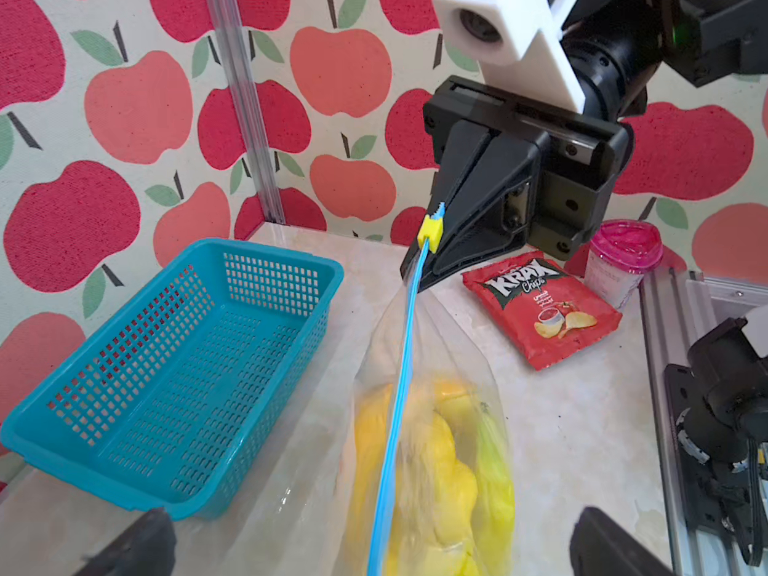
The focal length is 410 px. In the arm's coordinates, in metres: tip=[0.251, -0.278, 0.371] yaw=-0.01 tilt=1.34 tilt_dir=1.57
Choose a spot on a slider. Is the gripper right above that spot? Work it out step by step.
Slider: pixel (432, 228)
Spot straight below the gripper: below the image
Offset right in the image: about 0.026 m
Offset up in the image: about 0.119 m
Image right, in the arm's axes = (cos(yaw), sin(yaw)) = (cos(-0.01), sin(-0.01)) = (1.000, -0.010)
Image up, in the arm's axes = (-sin(yaw), cos(yaw)) = (0.010, 1.000)
Move = offset right * image right + offset up * image up = 0.026 * (1.000, -0.010) + 0.119 * (0.010, 1.000) = (0.027, 0.119) m
Target = tip + move = (0.251, -0.278) + (0.027, 0.119) = (0.278, -0.159) m
Distance to move = sqrt(0.027^2 + 0.119^2) = 0.122 m
Lined up (within 0.02 m)? 0.122 >= 0.02, so no
